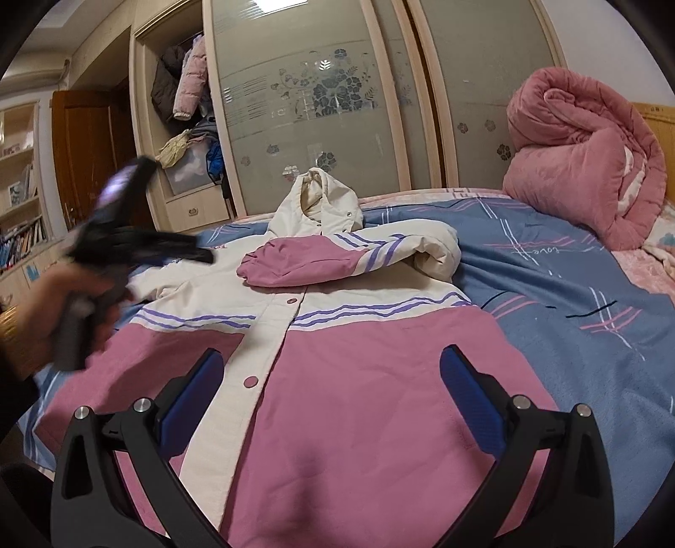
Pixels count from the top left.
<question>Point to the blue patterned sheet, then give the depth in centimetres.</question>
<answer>(x=549, y=274), 28.0cm</answer>
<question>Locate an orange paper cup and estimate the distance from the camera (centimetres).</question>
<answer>orange paper cup not visible</answer>
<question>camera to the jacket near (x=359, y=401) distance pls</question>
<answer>~17.7cm</answer>
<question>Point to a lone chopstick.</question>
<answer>lone chopstick not found</answer>
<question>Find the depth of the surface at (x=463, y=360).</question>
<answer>~9.4cm</answer>
